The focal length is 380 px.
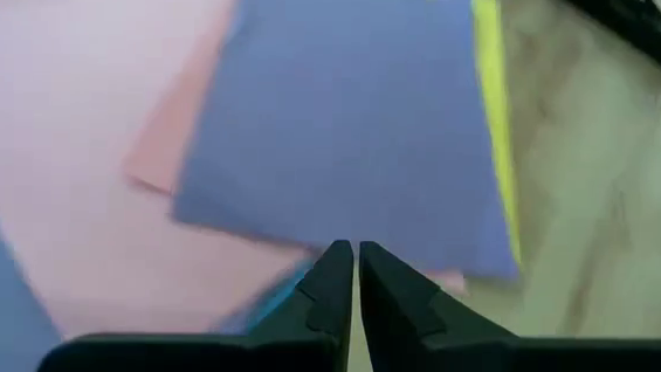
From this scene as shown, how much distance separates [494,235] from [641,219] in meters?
0.16

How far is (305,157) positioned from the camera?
0.28 metres

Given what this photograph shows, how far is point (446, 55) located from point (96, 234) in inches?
13.29

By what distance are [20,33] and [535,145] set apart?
0.42 m

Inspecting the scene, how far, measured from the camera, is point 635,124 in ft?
1.34

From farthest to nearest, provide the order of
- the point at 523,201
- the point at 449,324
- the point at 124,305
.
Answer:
the point at 523,201, the point at 124,305, the point at 449,324

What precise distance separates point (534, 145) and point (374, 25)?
18.6 cm

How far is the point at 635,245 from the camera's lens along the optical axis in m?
0.32

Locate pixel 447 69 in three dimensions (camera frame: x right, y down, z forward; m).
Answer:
(0.112, -0.111, 0.367)

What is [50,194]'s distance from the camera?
0.21 m

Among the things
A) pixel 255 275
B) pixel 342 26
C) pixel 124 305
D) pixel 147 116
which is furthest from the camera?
pixel 342 26

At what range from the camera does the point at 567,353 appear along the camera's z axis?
0.04m

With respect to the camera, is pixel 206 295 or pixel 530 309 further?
pixel 530 309

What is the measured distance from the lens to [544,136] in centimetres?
36.0

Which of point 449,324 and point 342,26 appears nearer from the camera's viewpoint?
point 449,324

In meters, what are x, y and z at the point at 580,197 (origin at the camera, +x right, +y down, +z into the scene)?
(0.217, 0.010, 0.335)

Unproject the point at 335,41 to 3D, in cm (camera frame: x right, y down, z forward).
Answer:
(0.4, -13.0, 34.4)

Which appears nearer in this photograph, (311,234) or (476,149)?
(311,234)

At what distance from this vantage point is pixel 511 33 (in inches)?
16.91

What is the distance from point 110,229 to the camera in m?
0.21

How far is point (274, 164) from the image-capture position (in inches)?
10.43

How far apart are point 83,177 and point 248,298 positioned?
0.12 metres

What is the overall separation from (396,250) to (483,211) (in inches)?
3.43
